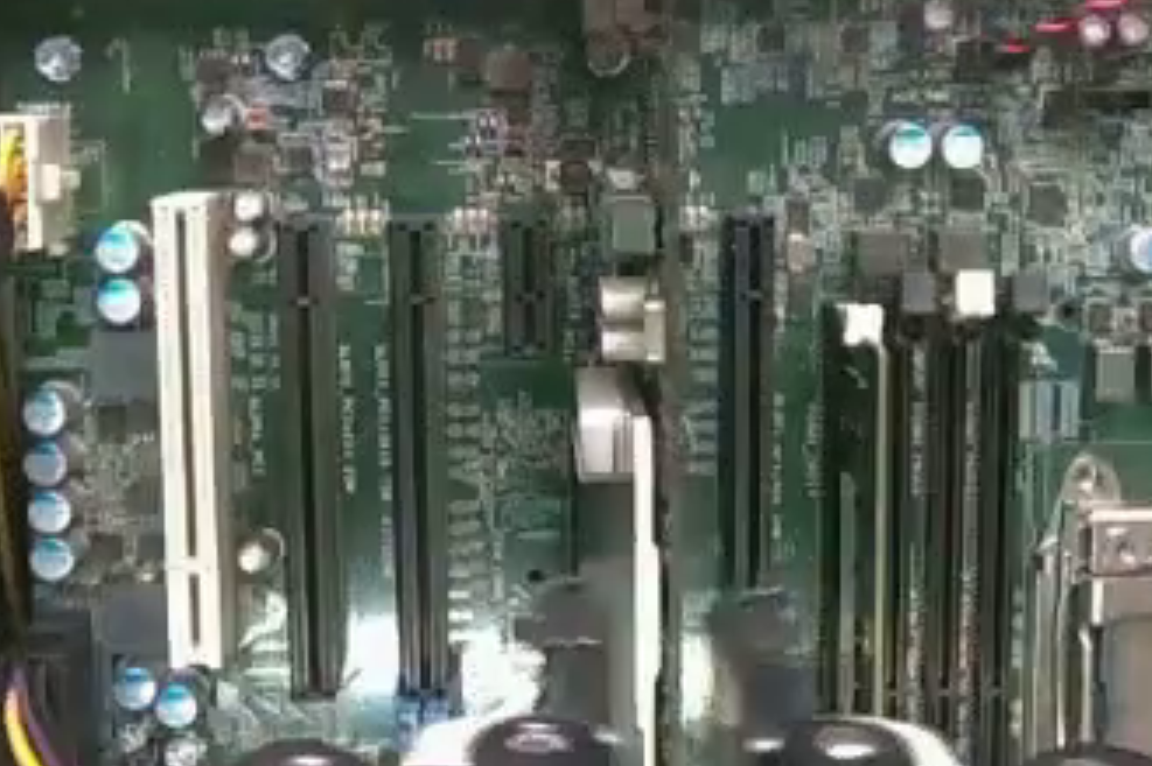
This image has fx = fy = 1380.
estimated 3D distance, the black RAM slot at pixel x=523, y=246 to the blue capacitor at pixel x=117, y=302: 2.9 inches
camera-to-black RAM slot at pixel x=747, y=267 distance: 10.1 inches
